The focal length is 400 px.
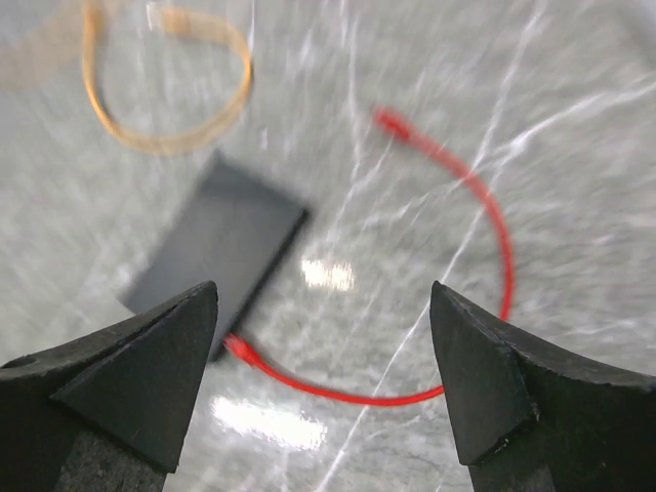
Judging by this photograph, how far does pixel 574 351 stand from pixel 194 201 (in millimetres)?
336

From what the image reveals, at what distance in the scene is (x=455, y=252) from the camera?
336 millimetres

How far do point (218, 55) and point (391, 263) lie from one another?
0.927ft

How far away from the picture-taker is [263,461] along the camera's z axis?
0.33 m

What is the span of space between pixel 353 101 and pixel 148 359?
0.33m

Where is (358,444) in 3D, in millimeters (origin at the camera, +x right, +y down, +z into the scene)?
(18, 159, 318)

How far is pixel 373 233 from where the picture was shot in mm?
352

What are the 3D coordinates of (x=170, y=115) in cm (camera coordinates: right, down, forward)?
(-17.0, -13.2, 41.4)

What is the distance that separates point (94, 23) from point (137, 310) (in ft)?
1.13

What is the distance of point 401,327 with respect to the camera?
33.1cm

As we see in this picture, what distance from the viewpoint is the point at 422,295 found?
1.095 ft

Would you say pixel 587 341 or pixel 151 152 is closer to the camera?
pixel 587 341

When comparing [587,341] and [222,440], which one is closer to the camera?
[587,341]

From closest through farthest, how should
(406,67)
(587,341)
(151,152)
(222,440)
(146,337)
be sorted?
(146,337) < (587,341) < (222,440) < (406,67) < (151,152)

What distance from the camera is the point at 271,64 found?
0.41 meters

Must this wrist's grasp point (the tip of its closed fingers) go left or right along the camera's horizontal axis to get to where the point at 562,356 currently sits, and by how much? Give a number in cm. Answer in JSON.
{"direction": "right", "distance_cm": 5.2}

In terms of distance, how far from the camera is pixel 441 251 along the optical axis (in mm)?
339

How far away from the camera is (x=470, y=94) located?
1.193 ft

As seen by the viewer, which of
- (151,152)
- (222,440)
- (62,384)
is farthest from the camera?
(151,152)

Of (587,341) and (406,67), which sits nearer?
(587,341)

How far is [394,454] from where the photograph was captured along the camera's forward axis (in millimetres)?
312

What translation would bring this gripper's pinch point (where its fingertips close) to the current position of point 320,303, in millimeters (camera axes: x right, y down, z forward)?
(-8, 33, 197)

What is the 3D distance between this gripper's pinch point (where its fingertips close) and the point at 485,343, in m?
0.07

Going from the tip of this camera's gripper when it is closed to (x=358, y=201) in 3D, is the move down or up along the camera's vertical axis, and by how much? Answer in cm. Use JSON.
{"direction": "up", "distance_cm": 5.6}

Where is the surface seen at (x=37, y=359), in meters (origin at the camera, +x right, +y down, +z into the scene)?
(-0.059, 0.023, 0.079)

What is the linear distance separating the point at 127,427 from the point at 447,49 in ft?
1.30

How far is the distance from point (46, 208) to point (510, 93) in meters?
0.47
